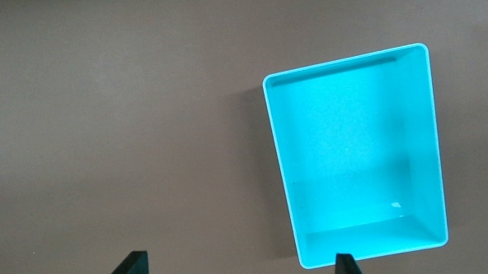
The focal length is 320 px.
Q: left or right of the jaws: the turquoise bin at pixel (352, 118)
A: Right for the turquoise bin at pixel (352, 118).
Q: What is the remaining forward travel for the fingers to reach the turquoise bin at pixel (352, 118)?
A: 16.3 in.
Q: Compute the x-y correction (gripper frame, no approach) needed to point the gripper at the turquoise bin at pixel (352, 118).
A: Go 6.6 in right and 2.3 in up.
